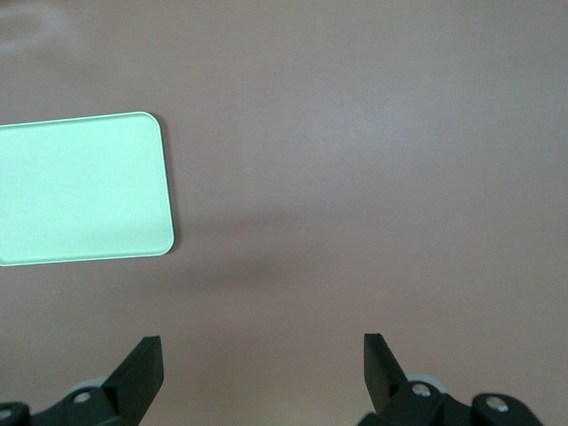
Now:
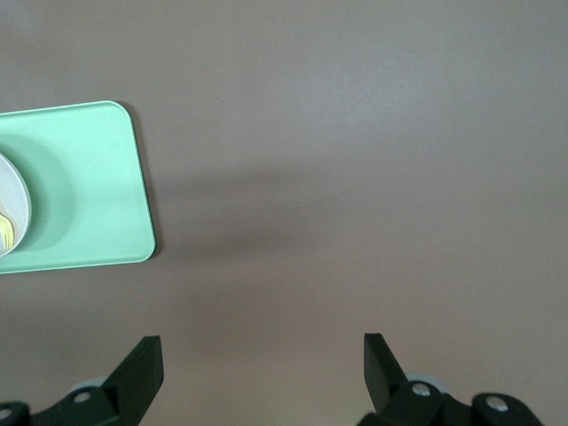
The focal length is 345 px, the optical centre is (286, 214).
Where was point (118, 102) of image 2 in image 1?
[150, 113]
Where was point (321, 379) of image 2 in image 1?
[321, 374]
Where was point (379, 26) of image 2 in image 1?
[376, 56]
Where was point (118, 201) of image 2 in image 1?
[143, 200]
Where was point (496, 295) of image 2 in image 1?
[482, 295]
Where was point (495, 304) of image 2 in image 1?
[482, 304]
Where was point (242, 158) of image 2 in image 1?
[256, 164]
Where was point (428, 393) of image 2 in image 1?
on the gripper
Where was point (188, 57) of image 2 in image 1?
[213, 77]
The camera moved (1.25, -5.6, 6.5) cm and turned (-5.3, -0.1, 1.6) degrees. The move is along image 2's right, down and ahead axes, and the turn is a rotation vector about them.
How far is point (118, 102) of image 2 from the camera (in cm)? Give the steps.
In image 1: (150, 113)
Lens distortion: small
Without the rotation = (150, 113) rotated by (5.3, 0.1, -1.6) degrees = (143, 81)
Disparity in x = 143 - 118 = 25 px
Pixels from centre = 143 - 286 = -143 px
Depth = (focal length · move right - pixels from centre · move ahead) / disparity = (345 · 1.25 - (-143) · 6.5) / 25 = (431.25 - (-929.5)) / 25 = 1360.75 / 25 = 54.4 cm
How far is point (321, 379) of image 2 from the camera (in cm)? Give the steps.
In image 1: (321, 374)
Lens distortion: small
Without the rotation = (321, 374) rotated by (5.3, 0.1, -1.6) degrees = (324, 336)
Disparity in y = 336 - 379 = -43 px
Pixels from centre = 336 - 214 = 122 px
Depth = (focal length · move down - pixels from centre · move ahead) / disparity = (345 · (-5.6) - 122 · 6.5) / (-43) = (-1932 - 793) / (-43) = -2725 / (-43) = 63.4 cm
